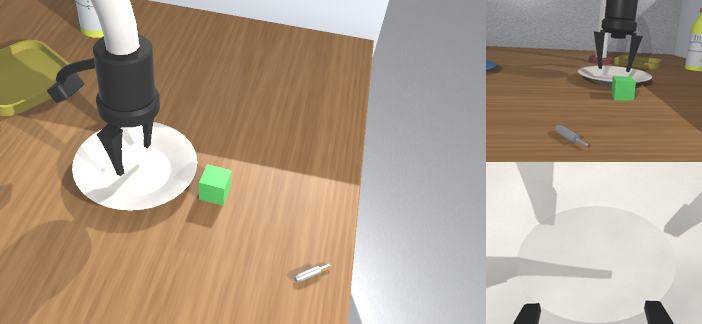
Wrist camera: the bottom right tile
distance from camera to the plate seen at <596, 240>, in centimetres?
12.5 cm
What's the distance to the spot at pixel <675, 197> from the camera position, in centimetres?
10.0 cm
Give me the direct distance from the spot at pixel <557, 303> to the plate seen at <596, 240>. Answer in centimetres.
6.5 cm
dist the spot at pixel <494, 172> to the spot at pixel <525, 273>, in centimetres?
7.2 cm
Answer this for the image: the spot at pixel <525, 273> closer to the camera than the spot at pixel <494, 172>? True or false?
False
camera to the spot at pixel <658, 254> longer than camera to the spot at pixel <557, 303>? True or false?
False
the depth at the spot at pixel <673, 288>, in centimetres?
14.6 cm
Checking: how far is the spot at pixel <671, 233> from the spot at pixel <673, 288>, in centimetres?
4.7 cm
